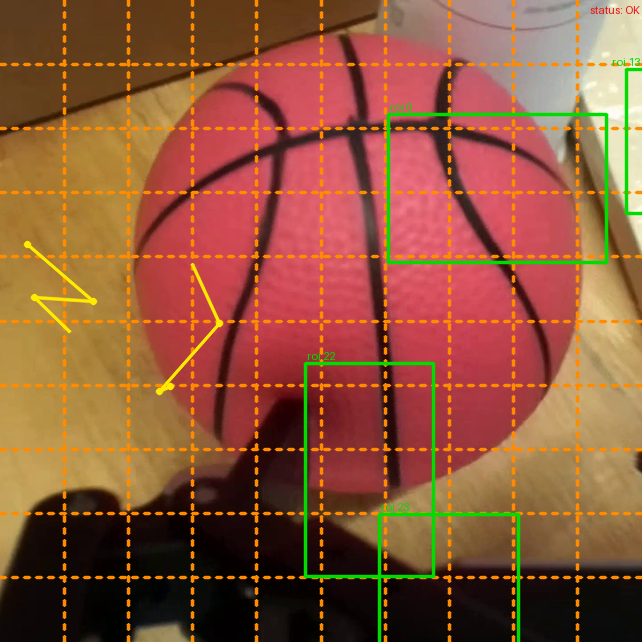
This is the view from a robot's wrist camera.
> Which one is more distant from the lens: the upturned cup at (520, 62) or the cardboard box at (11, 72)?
the cardboard box
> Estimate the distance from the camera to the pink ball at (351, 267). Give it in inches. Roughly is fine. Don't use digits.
five inches
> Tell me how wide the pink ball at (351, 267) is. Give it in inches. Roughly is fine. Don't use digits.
four inches
